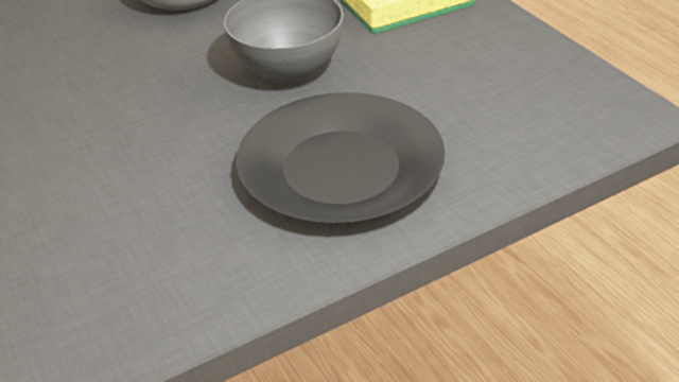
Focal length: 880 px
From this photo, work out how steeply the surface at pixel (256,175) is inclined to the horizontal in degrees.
21°
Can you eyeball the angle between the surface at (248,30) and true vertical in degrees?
25°
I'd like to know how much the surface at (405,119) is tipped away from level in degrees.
21°
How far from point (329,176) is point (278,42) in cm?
19.2 centimeters
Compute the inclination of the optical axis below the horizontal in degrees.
41°
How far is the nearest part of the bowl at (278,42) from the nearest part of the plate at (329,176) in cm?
2.7 centimeters
